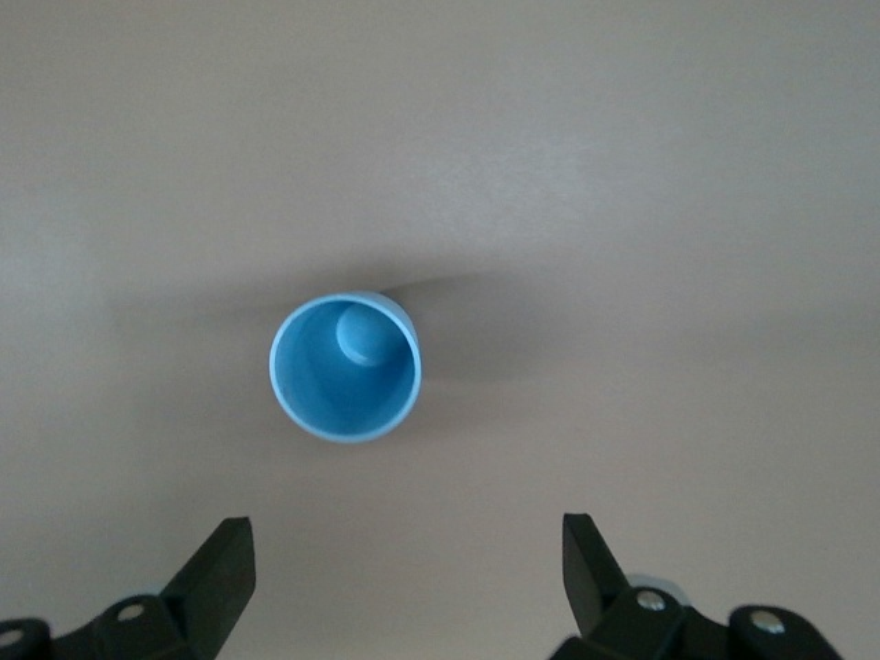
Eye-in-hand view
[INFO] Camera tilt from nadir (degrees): 10
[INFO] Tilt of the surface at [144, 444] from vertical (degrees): 90
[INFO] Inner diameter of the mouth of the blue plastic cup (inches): 2.8
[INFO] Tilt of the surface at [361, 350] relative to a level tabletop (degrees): 2
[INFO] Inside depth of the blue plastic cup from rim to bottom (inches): 4.2
